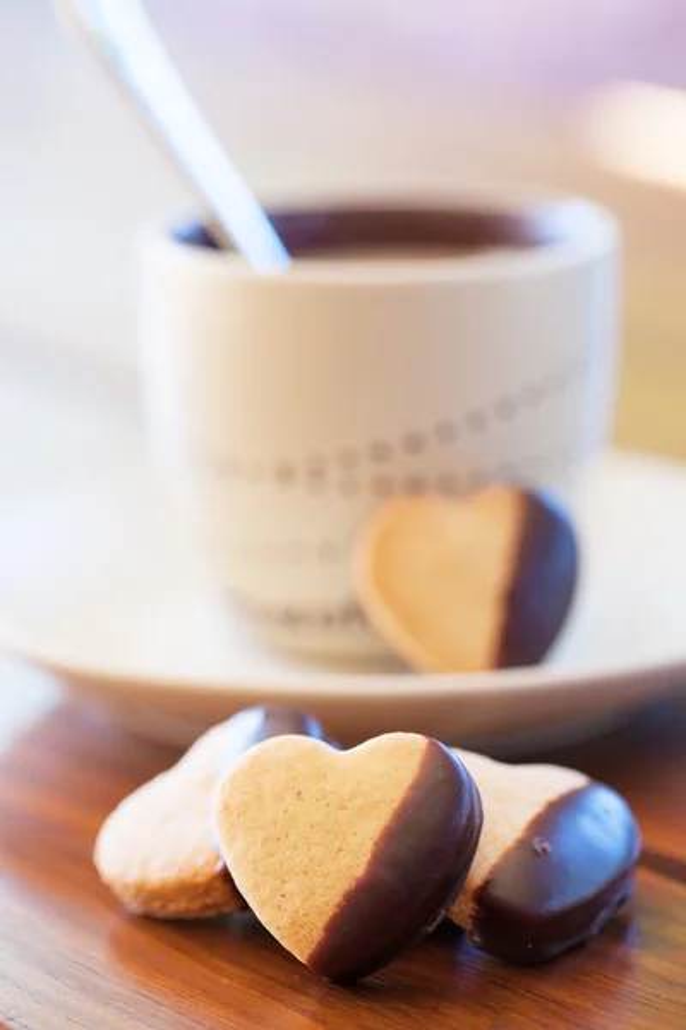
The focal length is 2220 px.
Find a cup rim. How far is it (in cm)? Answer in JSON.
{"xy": [472, 266], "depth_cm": 38.1}
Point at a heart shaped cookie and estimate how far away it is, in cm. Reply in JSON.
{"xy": [349, 843], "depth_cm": 28.5}
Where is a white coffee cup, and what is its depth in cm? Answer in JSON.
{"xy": [373, 381], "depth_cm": 38.2}
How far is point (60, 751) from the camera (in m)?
0.37
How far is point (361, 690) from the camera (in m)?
0.34
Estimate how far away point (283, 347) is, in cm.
38.3
